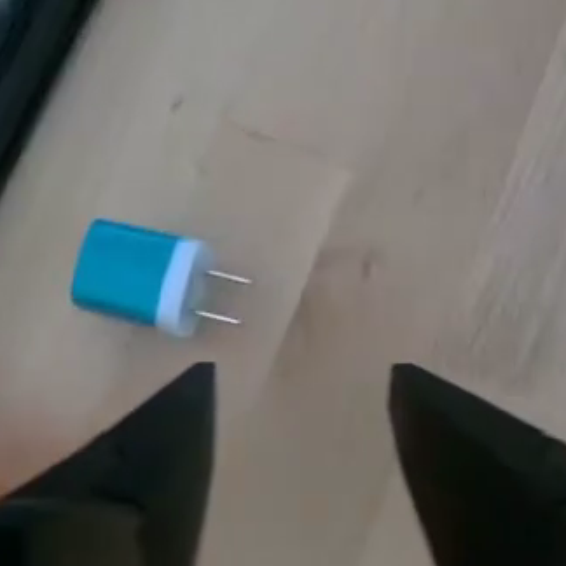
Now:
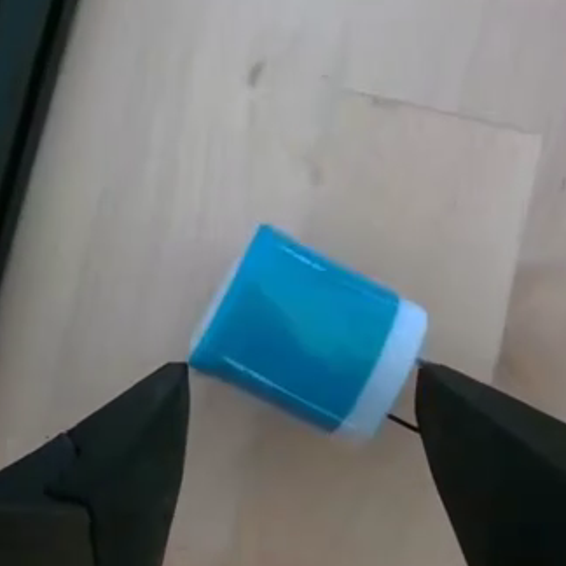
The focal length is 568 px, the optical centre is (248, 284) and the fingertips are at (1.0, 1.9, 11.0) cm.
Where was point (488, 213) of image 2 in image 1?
[306, 214]
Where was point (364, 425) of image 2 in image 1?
[169, 319]
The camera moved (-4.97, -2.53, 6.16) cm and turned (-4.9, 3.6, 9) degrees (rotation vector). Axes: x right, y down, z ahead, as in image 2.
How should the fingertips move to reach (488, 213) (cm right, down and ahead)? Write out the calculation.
Match in image 1: (306, 214)
Lens distortion: small
Without the rotation = (306, 214) rotated by (4.9, -3.6, -9) degrees = (255, 159)
Shift in x = 255 − 488 = -233 px
Pixels from centre = 255 − 248 = 7 px
Depth = (focal length × move right − pixels from centre × move ahead) ÷ shift = (568 × (-4.97) − 7 × 6.16) ÷ (-233) = (-2822.96 − 43.12) ÷ (-233) = -2866.08 ÷ (-233) = 12.3 cm
Right of the camera = (x − centre x) × depth ÷ focal length = (488 − 248) × 12.3 ÷ 568 = 5.2 cm
Down from the camera = (y − centre y) × depth ÷ focal length = (213 − 284) × 12.3 ÷ 568 = -1.5 cm
Offset = (right, down, depth) − fingertips = (5.2, -1.5, 12.3) − (1.0, 1.9, 11.0) = (4.2, -3.4, 1.3) cm
Between the fingers? no
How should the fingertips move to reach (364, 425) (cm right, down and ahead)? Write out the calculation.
Match in image 1: (169, 319)
Lens distortion: small
Without the rotation = (169, 319) rotated by (4.9, -3.6, -9) degrees = (135, 286)
Shift in x = 135 − 364 = -229 px
Pixels from centre = 135 − 248 = -113 px
Depth = (focal length × move right − pixels from centre × move ahead) ÷ shift = (568 × (-4.97) − (-113) × 6.16) ÷ (-229) = (-2822.96 − (-696.08)) ÷ (-229) = -2126.88 ÷ (-229) = 9.3 cm
Right of the camera = (x − centre x) × depth ÷ focal length = (364 − 248) × 9.3 ÷ 568 = 1.9 cm
Down from the camera = (y − centre y) × depth ÷ focal length = (425 − 284) × 9.3 ÷ 568 = 2.3 cm
Offset = (right, down, depth) − fingertips = (1.9, 2.3, 9.3) − (1.0, 1.9, 11.0) = (0.9, 0.4, -1.7) cm
Between the fingers? yes
